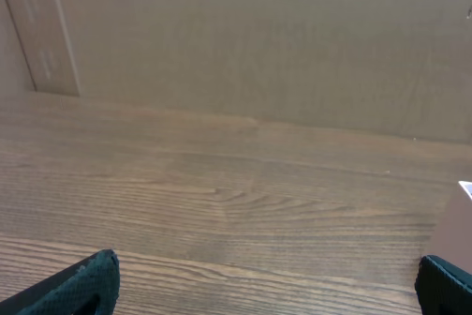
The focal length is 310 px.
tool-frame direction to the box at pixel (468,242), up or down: Down
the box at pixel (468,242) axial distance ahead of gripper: 13.2 centimetres
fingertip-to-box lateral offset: Right by 17.1 centimetres
